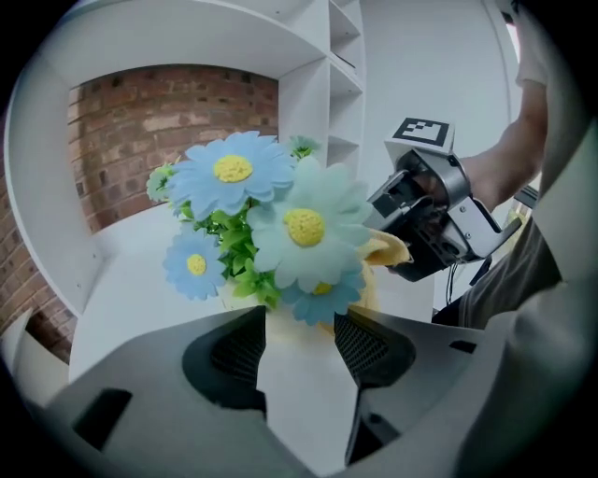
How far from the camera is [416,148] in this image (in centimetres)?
9.0

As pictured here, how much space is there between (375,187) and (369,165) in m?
0.102

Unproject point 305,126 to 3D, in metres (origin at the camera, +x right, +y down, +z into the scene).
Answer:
(0.016, -0.377, 0.404)

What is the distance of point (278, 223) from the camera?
0.215 feet

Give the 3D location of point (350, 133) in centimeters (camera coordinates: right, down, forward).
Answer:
(23.2, -48.1, 54.4)

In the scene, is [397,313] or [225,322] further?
[397,313]

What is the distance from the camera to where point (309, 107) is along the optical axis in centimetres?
36.1

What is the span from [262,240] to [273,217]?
12mm

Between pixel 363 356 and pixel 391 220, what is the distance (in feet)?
0.328

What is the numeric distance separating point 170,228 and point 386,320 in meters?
0.510

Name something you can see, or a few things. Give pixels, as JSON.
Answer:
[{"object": "white flower pot", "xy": [291, 322]}]

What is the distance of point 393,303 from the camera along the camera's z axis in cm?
16.7

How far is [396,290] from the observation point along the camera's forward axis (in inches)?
7.33

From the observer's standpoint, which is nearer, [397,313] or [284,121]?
[397,313]

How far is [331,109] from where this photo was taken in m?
0.541

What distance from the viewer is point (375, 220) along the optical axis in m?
0.115

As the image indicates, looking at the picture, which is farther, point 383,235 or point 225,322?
point 383,235

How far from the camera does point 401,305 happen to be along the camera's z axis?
0.164 m
